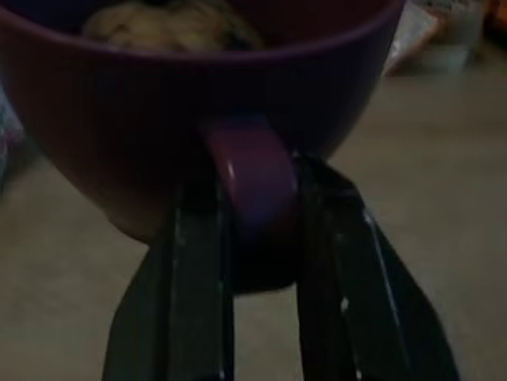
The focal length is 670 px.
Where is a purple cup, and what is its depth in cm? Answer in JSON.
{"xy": [123, 118], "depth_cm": 10.7}
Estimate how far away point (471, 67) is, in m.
0.65
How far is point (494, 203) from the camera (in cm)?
42.7
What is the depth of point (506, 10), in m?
0.65
